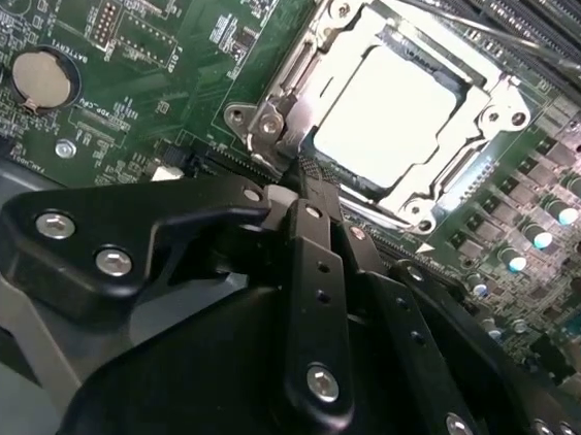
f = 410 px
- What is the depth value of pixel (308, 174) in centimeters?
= 14.4
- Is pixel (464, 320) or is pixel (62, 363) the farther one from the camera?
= pixel (464, 320)
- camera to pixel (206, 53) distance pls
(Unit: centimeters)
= 14.4
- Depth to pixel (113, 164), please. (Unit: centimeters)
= 16.3
